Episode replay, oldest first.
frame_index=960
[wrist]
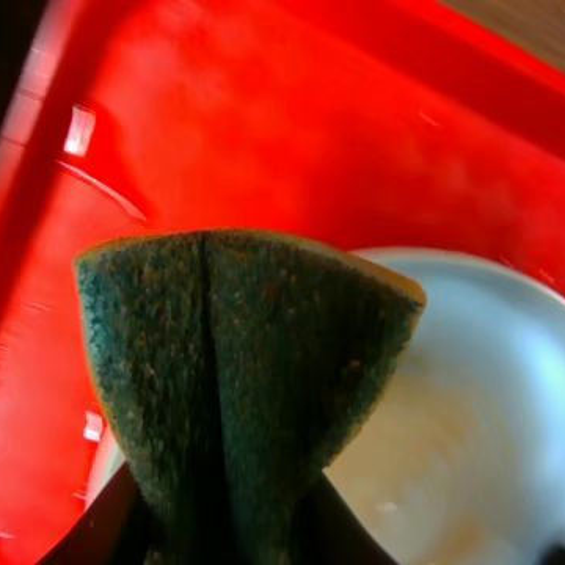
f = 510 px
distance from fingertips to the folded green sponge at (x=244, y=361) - 1.5 inches
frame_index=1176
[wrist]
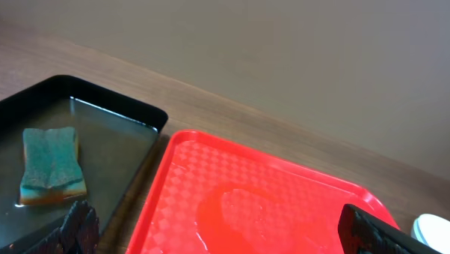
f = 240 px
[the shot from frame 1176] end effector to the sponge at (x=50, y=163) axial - 5.7 inches
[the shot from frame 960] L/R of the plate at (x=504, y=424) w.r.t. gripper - right
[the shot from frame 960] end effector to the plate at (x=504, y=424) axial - 2.8 inches
